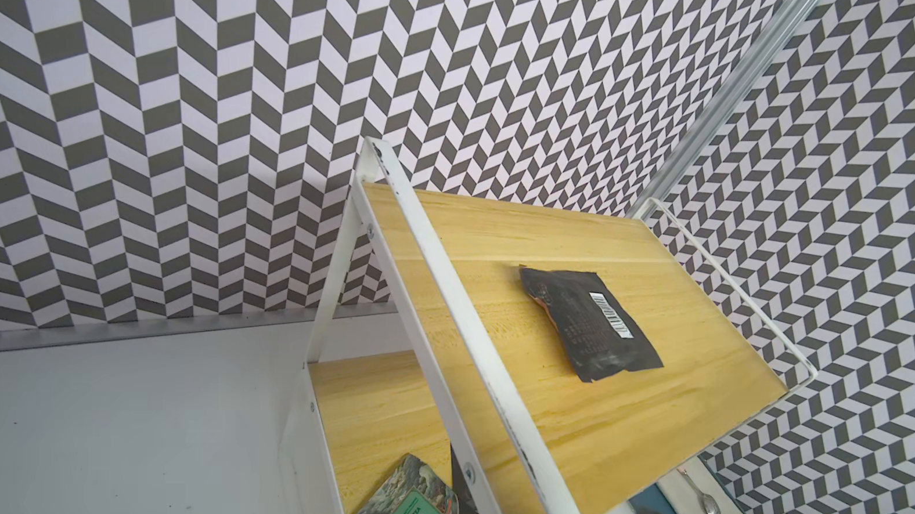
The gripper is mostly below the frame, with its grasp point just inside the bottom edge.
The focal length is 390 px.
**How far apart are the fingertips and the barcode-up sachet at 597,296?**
0.188 meters from the fingertips.

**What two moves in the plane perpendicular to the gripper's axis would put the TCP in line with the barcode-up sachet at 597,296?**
Move the gripper 0.075 meters right and 0.034 meters down.

